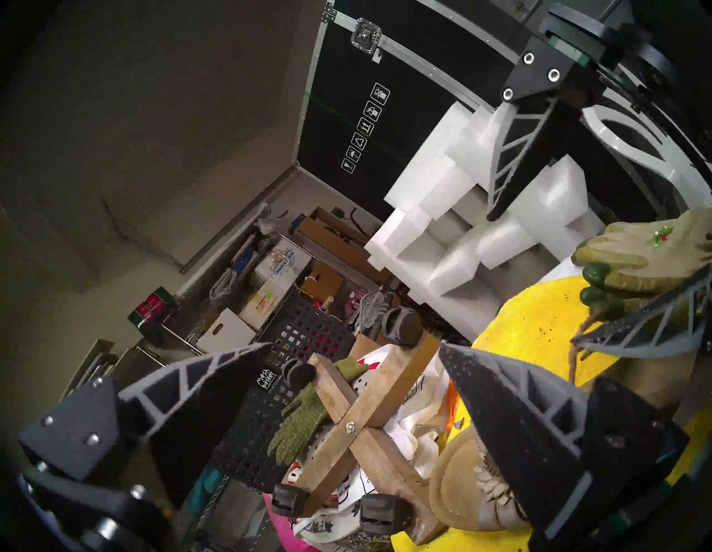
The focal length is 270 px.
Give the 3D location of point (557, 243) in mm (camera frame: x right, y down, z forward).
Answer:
(599, -92, 738)

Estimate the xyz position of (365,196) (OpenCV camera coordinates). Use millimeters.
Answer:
(63, -427, 1474)

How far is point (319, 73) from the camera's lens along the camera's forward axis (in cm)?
104.5

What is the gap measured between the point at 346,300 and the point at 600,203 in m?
1.895

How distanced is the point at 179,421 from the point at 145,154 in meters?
2.842

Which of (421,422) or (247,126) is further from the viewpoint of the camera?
(247,126)

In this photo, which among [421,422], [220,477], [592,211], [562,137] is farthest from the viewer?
[220,477]

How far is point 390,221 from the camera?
1.193 meters

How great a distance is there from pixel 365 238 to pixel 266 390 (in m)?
2.499

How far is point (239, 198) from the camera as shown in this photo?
274.5 cm

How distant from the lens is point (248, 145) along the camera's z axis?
3053mm

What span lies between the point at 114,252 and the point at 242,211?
4.083 ft

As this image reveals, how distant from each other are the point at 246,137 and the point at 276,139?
37.5 cm

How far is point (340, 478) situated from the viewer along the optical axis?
0.346m

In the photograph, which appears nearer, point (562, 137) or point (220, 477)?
point (562, 137)

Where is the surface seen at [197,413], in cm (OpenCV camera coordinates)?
(-4.5, 4.0, 7.0)

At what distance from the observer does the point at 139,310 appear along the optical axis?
1.626 meters

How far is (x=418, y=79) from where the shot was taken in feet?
2.967

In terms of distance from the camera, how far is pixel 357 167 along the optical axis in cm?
135.6

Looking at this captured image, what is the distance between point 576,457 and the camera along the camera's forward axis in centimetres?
4.3

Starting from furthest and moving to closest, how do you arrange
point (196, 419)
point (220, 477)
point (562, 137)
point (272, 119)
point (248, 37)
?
point (272, 119) > point (248, 37) > point (220, 477) > point (562, 137) > point (196, 419)

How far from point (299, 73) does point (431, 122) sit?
2673 mm
